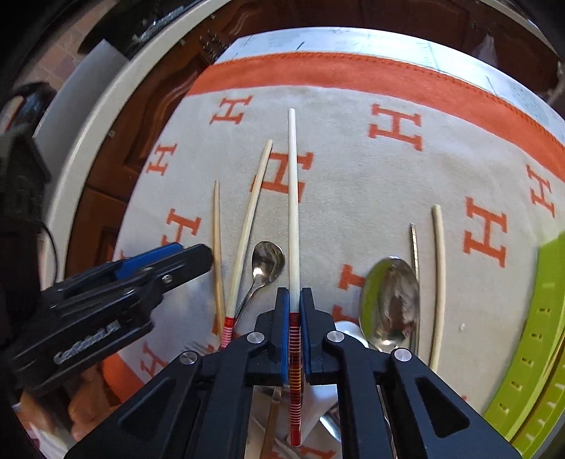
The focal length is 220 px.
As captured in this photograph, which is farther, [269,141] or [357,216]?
[269,141]

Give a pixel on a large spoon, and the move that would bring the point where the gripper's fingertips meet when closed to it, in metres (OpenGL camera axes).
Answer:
[390,304], offset (0.056, 0.001, 0.016)

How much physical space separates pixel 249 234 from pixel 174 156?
0.154 meters

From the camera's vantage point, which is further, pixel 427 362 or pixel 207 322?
pixel 207 322

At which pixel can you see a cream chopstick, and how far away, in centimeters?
(439, 275), 12.4 centimeters

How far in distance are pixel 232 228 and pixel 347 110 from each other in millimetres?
148

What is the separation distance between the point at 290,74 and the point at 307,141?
111 mm

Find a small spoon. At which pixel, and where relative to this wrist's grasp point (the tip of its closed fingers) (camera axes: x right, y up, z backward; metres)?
(267, 263), offset (-0.019, 0.022, -0.024)

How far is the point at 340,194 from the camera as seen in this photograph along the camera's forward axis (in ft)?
0.507

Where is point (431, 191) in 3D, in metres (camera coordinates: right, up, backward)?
(0.105, 0.038, -0.136)

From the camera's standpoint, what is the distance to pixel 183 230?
0.622 ft

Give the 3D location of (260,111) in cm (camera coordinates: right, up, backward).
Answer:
(-3.3, 13.5, -19.3)

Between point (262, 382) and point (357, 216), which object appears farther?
point (357, 216)

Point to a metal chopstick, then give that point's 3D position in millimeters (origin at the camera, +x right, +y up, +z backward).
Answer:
(414, 247), at (85, -3, -133)

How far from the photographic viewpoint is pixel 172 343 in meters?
0.173

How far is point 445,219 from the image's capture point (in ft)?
0.425

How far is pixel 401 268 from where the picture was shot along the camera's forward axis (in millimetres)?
111

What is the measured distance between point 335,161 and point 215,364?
6.16 inches

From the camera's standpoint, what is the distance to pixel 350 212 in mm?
150

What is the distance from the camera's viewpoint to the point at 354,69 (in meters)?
0.175

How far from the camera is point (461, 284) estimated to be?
0.118 metres
